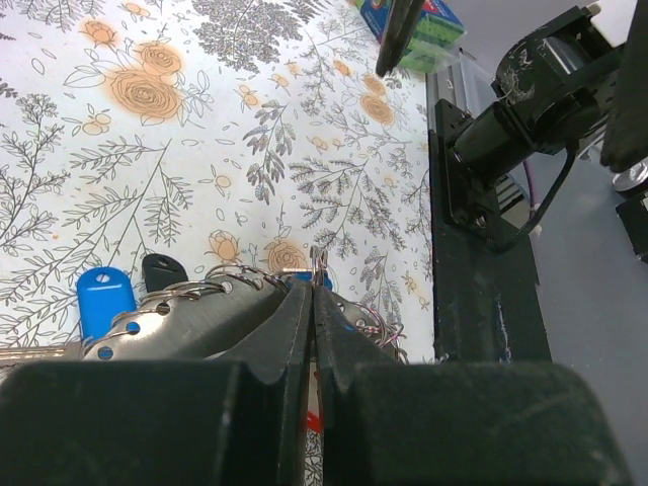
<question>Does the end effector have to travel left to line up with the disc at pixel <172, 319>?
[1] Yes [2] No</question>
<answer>[1]</answer>
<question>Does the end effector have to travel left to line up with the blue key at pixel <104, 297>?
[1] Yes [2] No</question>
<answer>[1]</answer>
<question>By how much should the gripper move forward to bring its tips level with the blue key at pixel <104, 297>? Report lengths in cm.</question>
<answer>1.1 centimeters</answer>
